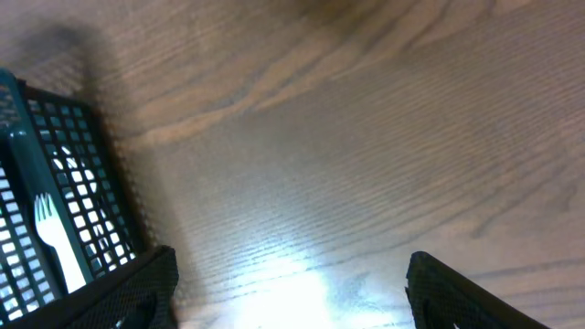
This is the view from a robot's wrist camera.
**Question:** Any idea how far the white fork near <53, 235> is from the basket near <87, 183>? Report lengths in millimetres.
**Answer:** 98

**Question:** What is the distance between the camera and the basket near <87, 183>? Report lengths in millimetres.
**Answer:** 254

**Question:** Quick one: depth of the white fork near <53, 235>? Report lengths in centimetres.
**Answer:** 29.9

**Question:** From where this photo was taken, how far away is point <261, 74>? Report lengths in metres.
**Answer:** 0.276

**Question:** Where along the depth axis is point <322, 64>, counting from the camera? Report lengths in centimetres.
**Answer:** 26.9

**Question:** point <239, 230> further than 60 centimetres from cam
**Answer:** No.

